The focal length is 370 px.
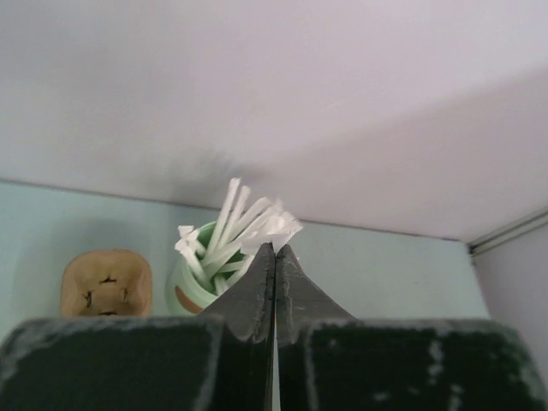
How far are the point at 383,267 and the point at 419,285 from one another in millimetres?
96

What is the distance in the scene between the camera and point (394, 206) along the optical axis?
2.348 ft

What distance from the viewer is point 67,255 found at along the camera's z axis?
53.5cm

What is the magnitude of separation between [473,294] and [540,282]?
136mm

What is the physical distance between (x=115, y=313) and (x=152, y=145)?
9.11 inches

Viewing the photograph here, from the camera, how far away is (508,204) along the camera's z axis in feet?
2.452

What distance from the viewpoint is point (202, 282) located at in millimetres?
444

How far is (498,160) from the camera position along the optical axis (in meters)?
0.601

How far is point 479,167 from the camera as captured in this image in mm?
614

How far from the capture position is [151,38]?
1.180 feet

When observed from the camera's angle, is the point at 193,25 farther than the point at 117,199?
No

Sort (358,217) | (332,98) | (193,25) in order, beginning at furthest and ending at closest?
(358,217)
(332,98)
(193,25)

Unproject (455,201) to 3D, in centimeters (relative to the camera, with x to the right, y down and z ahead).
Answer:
(35.7, -0.8, 71.7)

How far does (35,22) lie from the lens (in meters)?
0.338

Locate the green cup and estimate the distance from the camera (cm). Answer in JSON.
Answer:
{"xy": [193, 283], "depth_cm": 43.9}

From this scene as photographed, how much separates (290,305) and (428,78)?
428 mm

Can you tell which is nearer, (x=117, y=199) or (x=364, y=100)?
(x=364, y=100)

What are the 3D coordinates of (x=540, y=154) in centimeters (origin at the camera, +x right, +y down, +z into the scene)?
(44.0, -8.4, 59.4)
